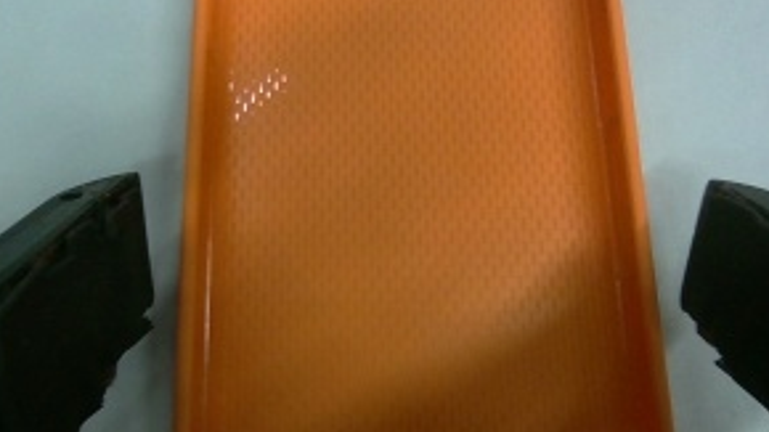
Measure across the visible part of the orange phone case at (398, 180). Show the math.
True size ≈ 7.9 cm
Edges: (186, 180), (640, 180)
Size in the image = 640 − 186 = 454 px
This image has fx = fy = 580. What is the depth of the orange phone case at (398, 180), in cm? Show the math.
Depth = focal length × true size ÷ size in the image = 580 × 7.9 ÷ 454 = 10.1 cm
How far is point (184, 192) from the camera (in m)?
0.10
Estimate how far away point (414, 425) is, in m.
0.09
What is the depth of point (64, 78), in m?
0.11
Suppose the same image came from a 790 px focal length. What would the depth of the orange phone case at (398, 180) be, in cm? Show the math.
Depth = focal length × true size ÷ size in the image = 790 × 7.9 ÷ 454 = 13.7 cm
